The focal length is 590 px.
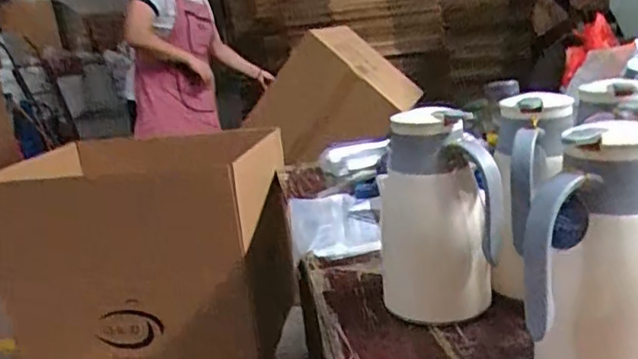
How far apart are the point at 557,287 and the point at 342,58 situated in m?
1.697

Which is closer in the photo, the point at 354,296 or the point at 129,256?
the point at 354,296

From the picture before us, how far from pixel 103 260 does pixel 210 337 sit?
412 mm

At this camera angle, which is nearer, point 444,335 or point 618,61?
point 444,335

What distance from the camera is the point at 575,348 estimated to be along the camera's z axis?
1.797ft

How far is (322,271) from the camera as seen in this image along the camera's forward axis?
2.940 ft

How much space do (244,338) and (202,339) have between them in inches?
3.62

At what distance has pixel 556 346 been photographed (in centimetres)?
55.4

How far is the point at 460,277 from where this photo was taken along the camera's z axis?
2.264 ft

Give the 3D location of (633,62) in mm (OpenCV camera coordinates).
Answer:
(633, -235, 1194)

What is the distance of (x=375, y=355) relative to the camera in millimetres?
674

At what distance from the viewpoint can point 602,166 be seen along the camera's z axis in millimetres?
519

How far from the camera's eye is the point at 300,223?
3.813ft

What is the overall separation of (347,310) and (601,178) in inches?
15.04

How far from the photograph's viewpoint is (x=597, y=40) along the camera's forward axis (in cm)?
141.1

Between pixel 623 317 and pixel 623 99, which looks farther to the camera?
pixel 623 99

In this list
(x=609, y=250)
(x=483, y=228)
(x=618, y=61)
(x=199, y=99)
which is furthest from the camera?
(x=199, y=99)

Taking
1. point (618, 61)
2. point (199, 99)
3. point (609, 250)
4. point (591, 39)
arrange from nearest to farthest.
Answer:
point (609, 250), point (618, 61), point (591, 39), point (199, 99)

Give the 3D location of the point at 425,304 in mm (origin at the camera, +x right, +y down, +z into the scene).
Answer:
(132, 154, 731)

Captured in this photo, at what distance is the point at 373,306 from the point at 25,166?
122.1cm

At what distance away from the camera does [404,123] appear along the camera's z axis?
750mm

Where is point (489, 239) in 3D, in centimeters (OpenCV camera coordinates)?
(19.3, 6.8, 67.2)

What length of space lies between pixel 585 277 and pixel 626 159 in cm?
11.0
